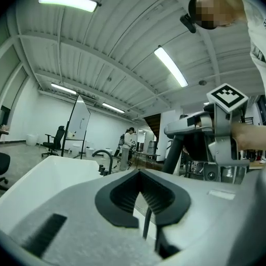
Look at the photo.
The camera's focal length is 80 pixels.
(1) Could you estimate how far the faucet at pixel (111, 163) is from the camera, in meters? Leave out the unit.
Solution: 0.723
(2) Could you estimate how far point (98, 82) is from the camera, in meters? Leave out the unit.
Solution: 2.526
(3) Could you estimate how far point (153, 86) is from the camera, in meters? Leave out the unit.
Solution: 2.347
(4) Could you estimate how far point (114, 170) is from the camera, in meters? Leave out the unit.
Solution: 2.656
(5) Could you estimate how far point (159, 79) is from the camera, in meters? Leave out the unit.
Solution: 2.013
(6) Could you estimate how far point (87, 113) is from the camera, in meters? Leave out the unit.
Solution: 2.137
